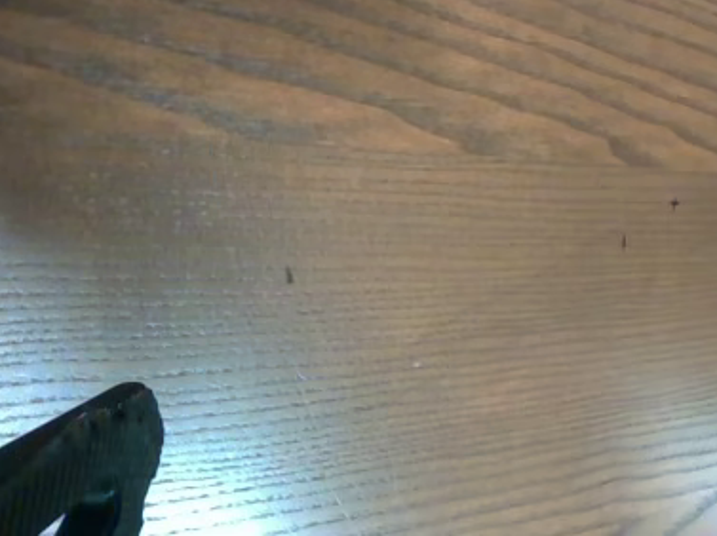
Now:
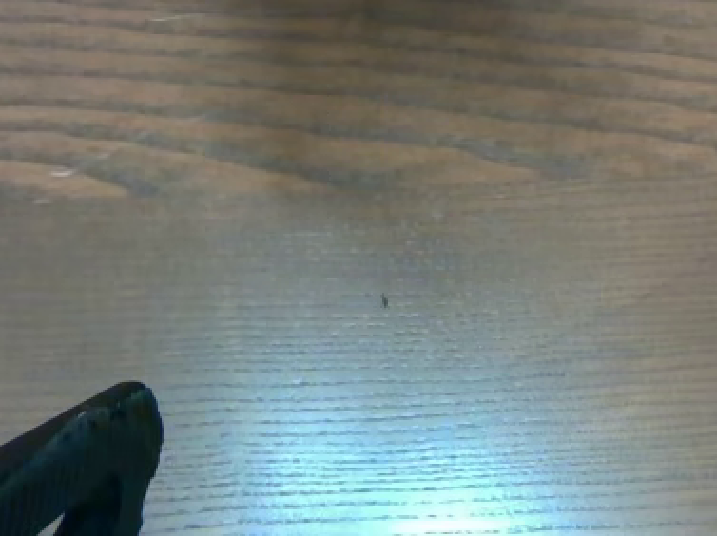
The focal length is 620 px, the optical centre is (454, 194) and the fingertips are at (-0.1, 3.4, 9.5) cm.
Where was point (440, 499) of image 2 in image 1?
[328, 488]
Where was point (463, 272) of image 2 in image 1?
[376, 246]
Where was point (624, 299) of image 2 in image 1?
[519, 278]
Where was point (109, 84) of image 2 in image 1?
out of view
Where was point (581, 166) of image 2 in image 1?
[498, 143]
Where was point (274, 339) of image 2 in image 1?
[149, 320]
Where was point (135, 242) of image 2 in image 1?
out of view
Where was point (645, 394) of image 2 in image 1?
[526, 369]
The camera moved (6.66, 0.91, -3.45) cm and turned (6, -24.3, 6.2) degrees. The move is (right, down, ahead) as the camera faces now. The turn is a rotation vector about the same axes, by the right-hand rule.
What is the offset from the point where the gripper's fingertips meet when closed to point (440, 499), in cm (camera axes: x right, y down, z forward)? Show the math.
Same point in image 1: (328, 488)
Lens distortion: small
With the camera's turn undone = (328, 488) rotated by (-6, 24.3, -6.2) degrees = (635, 576)
Parallax in x = 635 - 440 = 195 px
Pixels from centre = 635 - 454 = 181 px
Depth = (focal length * move right - pixels from centre * move ahead) / parallax = (620 * 6.66 - 181 * (-3.45)) / 195 = (4129.2 - (-624.45)) / 195 = 4753.65 / 195 = 24.4 cm
Right of the camera = (x - centre x) * depth / focal length = (440 - 454) * 24.4 / 620 = -0.6 cm
Down from the camera = (y - centre y) * depth / focal length = (499 - 194) * 24.4 / 620 = 12.0 cm
Offset = (right, down, depth) - fingertips = (-0.6, 12.0, 24.4) - (-0.1, 3.4, 9.5) = (-0.5, 8.6, 14.9) cm
Is that point where the fingertips would close? no
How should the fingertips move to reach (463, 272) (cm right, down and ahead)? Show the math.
Same point in image 1: (376, 246)
Lens distortion: small
With the camera's turn undone = (376, 246) rotated by (-6, 24.3, -6.2) degrees = (656, 310)
Parallax in x = 656 - 463 = 193 px
Pixels from centre = 656 - 454 = 202 px
Depth = (focal length * move right - pixels from centre * move ahead) / parallax = (620 * 6.66 - 202 * (-3.45)) / 193 = (4129.2 - (-696.9)) / 193 = 4826.1 / 193 = 25.0 cm
Right of the camera = (x - centre x) * depth / focal length = (463 - 454) * 25.0 / 620 = 0.4 cm
Down from the camera = (y - centre y) * depth / focal length = (272 - 194) * 25.0 / 620 = 3.1 cm
Offset = (right, down, depth) - fingertips = (0.4, 3.1, 25.0) - (-0.1, 3.4, 9.5) = (0.5, -0.3, 15.5) cm
Is that point where the fingertips would close? no
